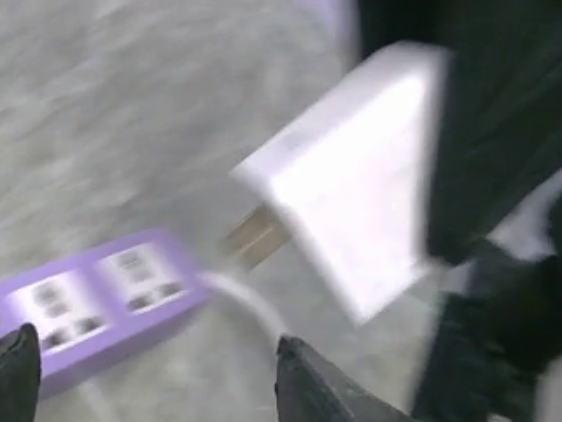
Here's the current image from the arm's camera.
Which vertical edge of the picture, right or left, is nearest to the purple power strip located at (105, 302)? Answer: left
Suppose the gripper picks items starting from the bottom of the frame and working up. Which of the plug located at (338, 182) or the purple power strip located at (105, 302) does it pick second? Answer: the plug
Counting pixel columns from the left edge, does the purple power strip located at (105, 302) sit in a higher-numbered column than the plug located at (338, 182)? Answer: no
If the only one of the purple power strip located at (105, 302) and the plug located at (338, 182) left unmoved is the one nearest the lens, is the plug located at (338, 182) left unmoved? Answer: yes
If the gripper moved right, as seen from its wrist camera, would that carry it toward the plug located at (338, 182)? Answer: yes
